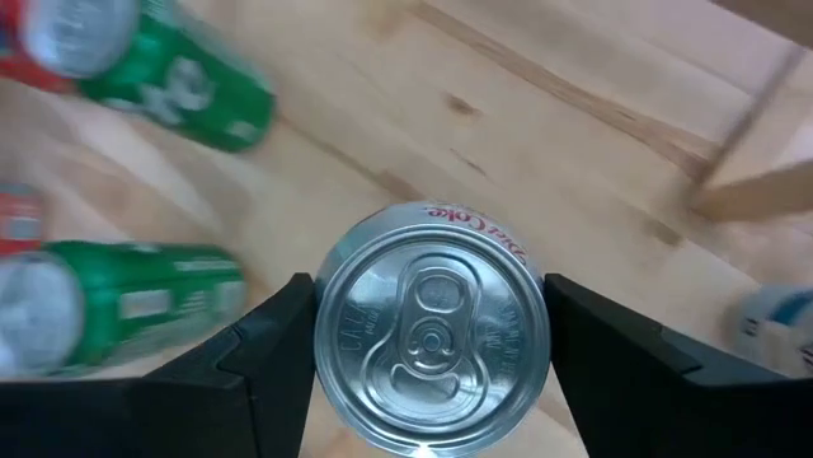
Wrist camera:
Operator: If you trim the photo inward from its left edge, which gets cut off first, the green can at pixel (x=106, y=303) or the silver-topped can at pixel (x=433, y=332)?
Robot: the green can
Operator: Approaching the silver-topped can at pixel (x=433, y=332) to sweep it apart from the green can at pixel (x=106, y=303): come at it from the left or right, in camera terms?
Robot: left
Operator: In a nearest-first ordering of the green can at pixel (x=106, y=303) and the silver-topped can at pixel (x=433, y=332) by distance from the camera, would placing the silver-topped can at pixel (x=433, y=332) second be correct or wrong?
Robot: wrong
